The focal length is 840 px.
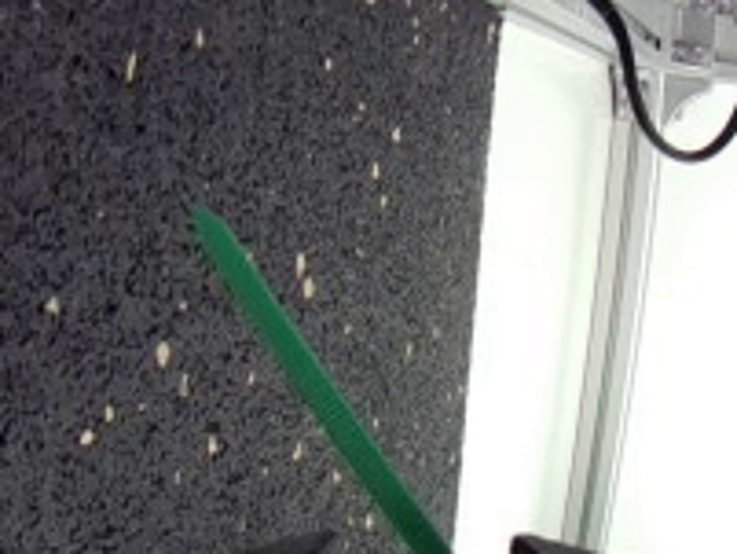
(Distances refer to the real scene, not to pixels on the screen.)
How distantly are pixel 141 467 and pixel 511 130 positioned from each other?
0.968 ft

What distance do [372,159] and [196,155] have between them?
0.086 m

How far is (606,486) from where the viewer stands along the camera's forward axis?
71.4cm

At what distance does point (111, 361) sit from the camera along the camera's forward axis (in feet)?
0.544

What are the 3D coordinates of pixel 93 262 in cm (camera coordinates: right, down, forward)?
(-5.4, -0.3, 15.8)

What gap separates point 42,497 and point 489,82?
25.1 cm

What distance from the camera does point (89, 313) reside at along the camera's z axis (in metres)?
0.159

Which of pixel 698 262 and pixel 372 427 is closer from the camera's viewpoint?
pixel 372 427

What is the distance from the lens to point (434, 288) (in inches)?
12.57

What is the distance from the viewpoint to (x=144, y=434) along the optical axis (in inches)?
7.04

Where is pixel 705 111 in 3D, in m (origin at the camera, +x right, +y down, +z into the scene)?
(0.284, -0.144, 0.660)

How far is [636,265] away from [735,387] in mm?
147

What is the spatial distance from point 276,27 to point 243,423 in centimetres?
10.1

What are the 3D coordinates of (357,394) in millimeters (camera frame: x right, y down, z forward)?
(-4, 38, 271)

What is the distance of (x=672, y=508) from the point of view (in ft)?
2.386

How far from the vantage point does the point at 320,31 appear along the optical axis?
0.220 metres

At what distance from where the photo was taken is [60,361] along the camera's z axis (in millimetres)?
153

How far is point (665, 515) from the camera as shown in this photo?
2.398ft

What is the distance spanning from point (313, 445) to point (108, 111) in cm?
13.1

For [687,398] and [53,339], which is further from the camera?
[687,398]

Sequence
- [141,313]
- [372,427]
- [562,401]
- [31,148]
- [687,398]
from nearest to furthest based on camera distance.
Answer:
1. [31,148]
2. [141,313]
3. [372,427]
4. [562,401]
5. [687,398]

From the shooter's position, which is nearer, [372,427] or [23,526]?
[23,526]

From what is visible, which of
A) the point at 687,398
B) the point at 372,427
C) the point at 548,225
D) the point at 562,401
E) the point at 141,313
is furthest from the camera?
the point at 687,398
